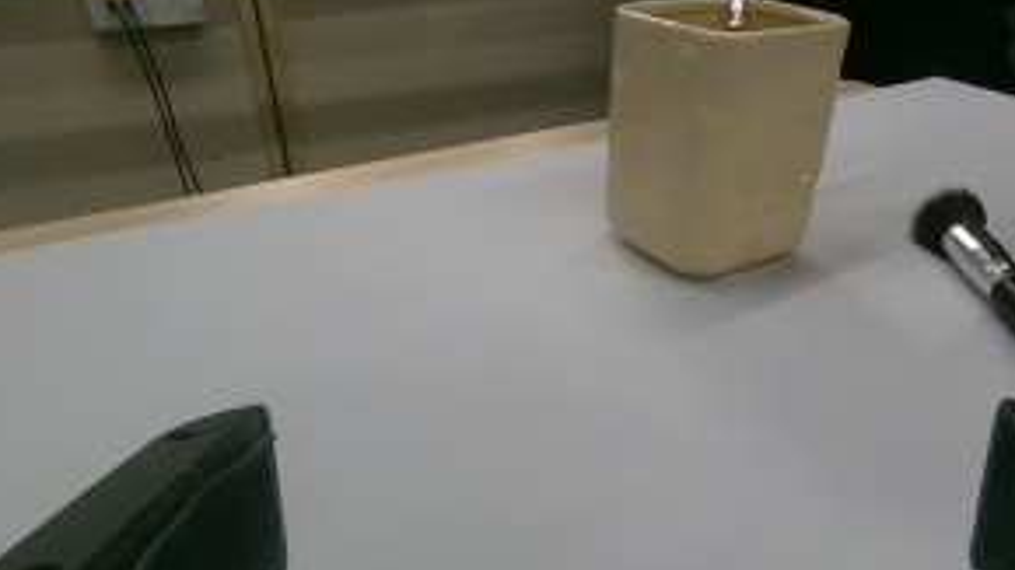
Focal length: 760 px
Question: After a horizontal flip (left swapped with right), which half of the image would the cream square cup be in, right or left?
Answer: left

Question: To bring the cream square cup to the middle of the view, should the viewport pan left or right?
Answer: right

